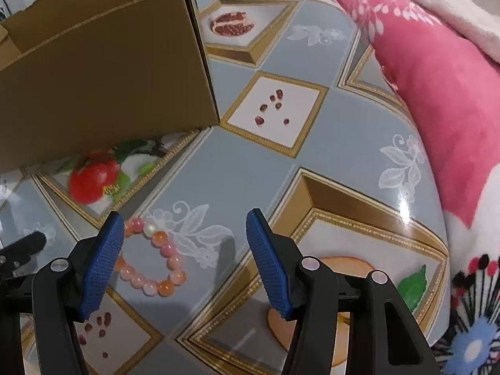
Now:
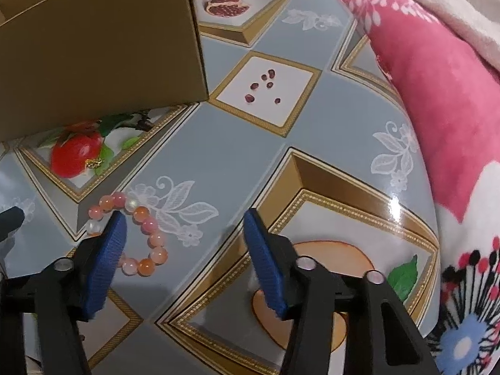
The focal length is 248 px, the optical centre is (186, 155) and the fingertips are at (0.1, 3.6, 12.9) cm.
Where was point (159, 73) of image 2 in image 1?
[170, 101]
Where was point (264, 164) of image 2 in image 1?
[275, 186]
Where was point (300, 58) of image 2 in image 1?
[307, 76]
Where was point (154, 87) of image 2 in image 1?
[167, 114]
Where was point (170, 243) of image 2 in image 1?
[188, 265]
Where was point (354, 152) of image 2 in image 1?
[362, 169]
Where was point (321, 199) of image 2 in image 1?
[331, 217]
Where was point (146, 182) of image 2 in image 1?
[163, 207]
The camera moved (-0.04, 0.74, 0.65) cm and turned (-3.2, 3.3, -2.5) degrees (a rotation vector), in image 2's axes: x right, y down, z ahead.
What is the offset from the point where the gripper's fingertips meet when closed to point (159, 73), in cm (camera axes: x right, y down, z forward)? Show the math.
Match in image 1: (170, 101)
Lens distortion: too large to triangulate
Depth by eye ≈ 15.3 cm
Right of the camera ≈ -1.8 cm
Down from the camera ≈ -5.3 cm
From the fingertips = (right, down, depth) - fingertips = (-1.8, -5.3, 15.3) - (0.1, 3.6, 12.9) = (-1.9, -8.9, 2.4) cm
If I closed now, would that point be between the fingertips? no
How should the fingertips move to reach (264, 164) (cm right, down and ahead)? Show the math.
Match in image 1: (275, 186)
Lens distortion: too large to triangulate
Depth by eye ≈ 14.5 cm
Right of the camera ≈ 4.7 cm
Down from the camera ≈ 0.6 cm
From the fingertips = (right, down, depth) - fingertips = (4.7, 0.6, 14.5) - (0.1, 3.6, 12.9) = (4.6, -3.0, 1.6) cm
If I closed now, would that point be between the fingertips? no
